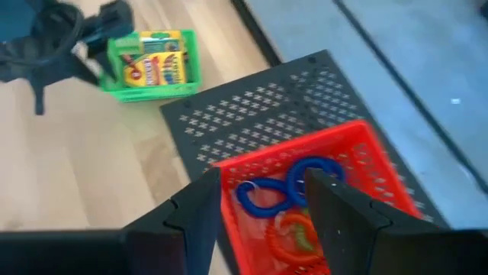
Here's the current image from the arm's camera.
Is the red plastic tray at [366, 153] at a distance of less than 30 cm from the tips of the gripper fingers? yes
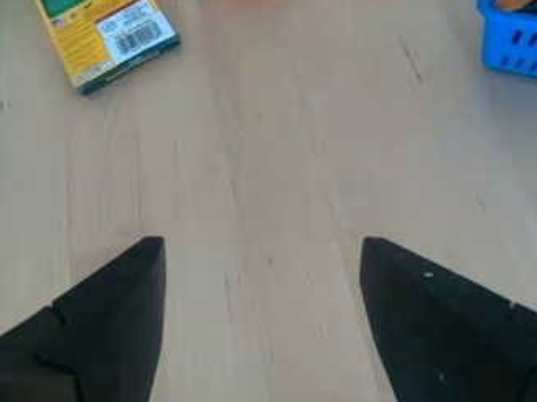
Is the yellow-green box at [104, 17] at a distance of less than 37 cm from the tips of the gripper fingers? yes
